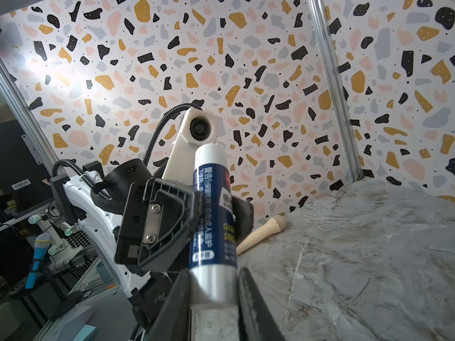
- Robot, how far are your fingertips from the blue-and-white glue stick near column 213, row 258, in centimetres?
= 1.1
